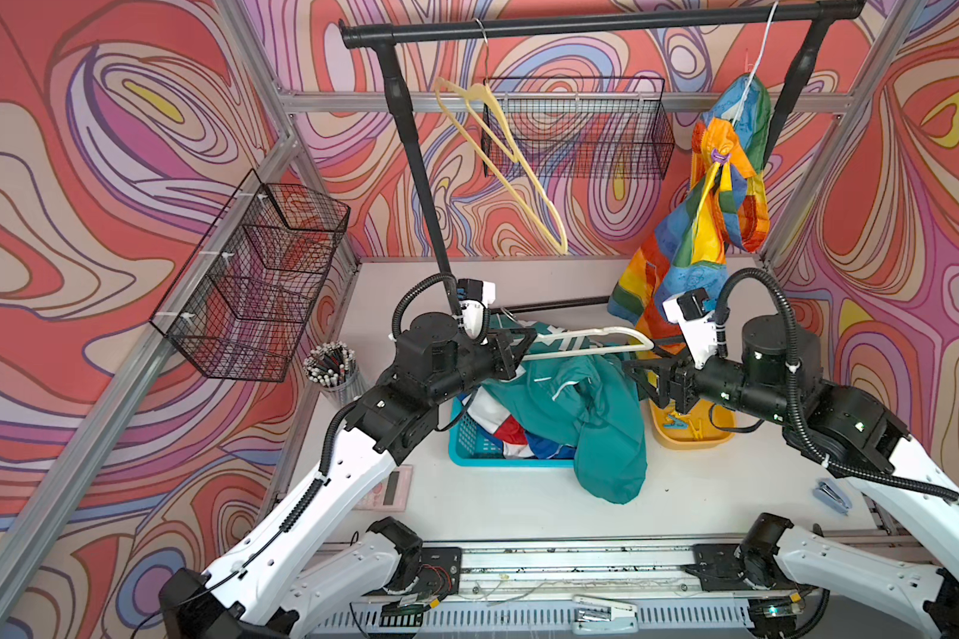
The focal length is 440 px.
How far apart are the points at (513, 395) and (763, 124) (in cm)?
61.7
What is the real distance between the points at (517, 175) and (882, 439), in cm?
87.8
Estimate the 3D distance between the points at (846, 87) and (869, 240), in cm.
32.4
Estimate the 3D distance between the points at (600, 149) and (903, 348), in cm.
72.7
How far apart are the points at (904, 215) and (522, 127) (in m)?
0.73
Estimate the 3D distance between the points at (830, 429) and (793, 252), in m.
0.86
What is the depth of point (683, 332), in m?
0.53
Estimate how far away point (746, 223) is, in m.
0.80
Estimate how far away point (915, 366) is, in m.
0.77
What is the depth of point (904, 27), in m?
0.79
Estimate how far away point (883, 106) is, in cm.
85.2
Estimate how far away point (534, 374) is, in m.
0.80
